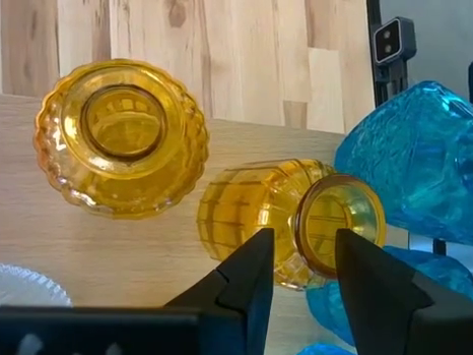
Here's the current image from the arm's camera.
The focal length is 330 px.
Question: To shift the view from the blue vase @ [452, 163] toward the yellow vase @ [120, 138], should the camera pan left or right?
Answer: Left.

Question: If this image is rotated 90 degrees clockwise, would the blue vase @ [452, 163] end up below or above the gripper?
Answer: Below.

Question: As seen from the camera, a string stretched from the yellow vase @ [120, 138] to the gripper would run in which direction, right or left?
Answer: Right.

